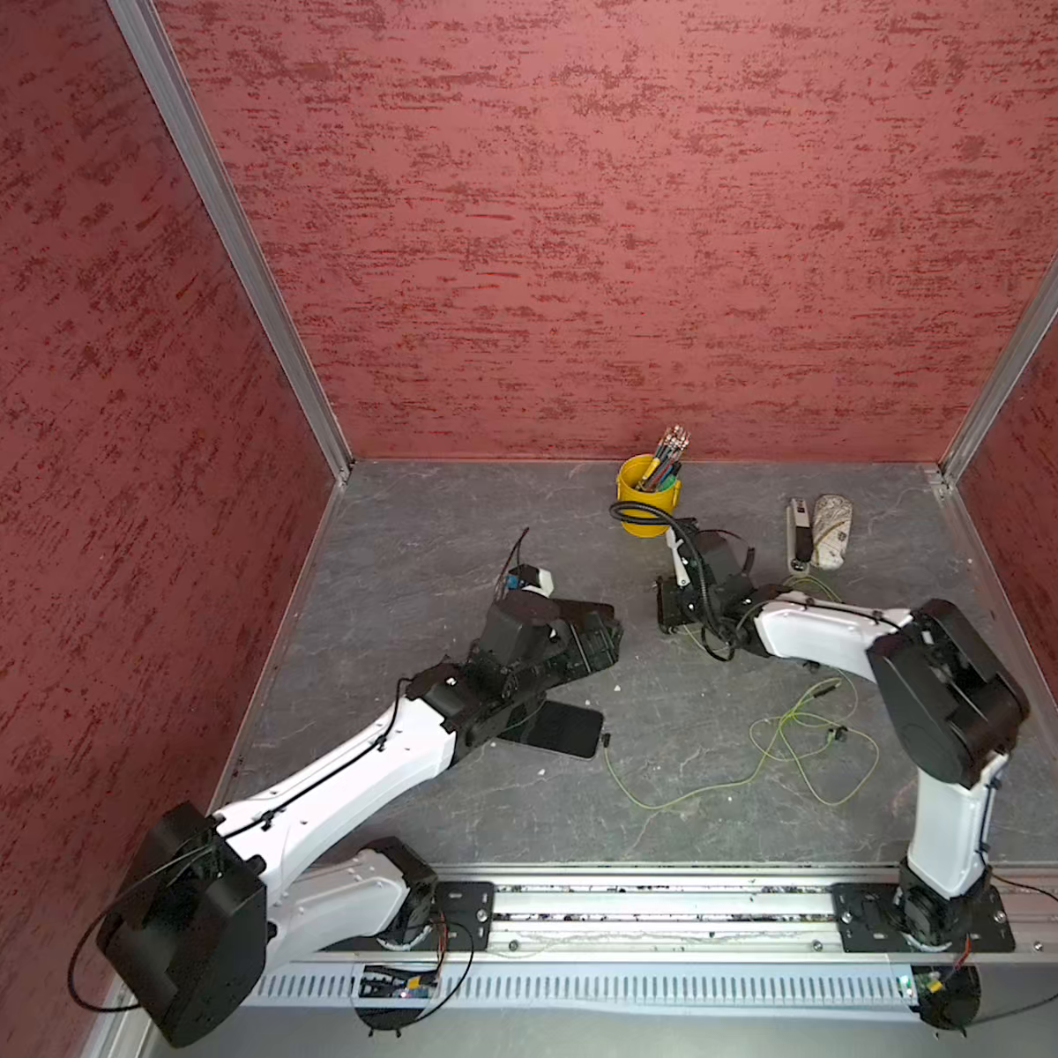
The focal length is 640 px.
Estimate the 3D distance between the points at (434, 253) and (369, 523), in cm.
48.3
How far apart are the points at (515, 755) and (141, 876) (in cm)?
50.2
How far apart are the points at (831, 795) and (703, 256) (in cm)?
77.8
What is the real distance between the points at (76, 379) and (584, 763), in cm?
73.3
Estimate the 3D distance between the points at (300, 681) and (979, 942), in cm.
95.4
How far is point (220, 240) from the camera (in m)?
0.896
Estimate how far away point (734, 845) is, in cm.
81.3
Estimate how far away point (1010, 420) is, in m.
1.103
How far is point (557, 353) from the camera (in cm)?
106.9
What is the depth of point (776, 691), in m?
0.952
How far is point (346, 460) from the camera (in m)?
1.252
